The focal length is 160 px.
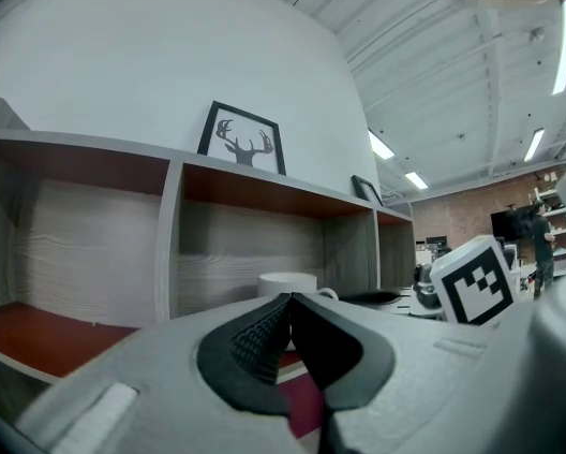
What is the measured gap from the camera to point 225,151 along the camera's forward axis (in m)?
0.237

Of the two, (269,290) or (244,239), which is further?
(244,239)

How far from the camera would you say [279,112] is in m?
0.356

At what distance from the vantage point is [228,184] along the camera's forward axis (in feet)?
0.574

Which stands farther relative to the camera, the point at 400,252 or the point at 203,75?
the point at 400,252

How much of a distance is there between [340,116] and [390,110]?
2003 millimetres

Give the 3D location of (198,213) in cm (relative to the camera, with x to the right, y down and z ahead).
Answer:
(-13.6, -2.1, 24.7)

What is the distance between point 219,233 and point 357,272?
0.265 m

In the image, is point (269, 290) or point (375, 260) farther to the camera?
point (375, 260)

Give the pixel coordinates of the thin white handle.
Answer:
(327, 293)

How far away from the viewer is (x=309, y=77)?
45.2cm

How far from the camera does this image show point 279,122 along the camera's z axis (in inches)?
13.83

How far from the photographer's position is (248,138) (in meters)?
0.273

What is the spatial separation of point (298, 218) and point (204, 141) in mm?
234

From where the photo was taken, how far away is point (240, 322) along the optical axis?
73mm

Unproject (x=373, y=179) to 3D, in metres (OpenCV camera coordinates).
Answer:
(0.355, -0.183, 0.560)

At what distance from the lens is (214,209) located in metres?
0.261

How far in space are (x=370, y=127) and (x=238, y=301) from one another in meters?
2.758
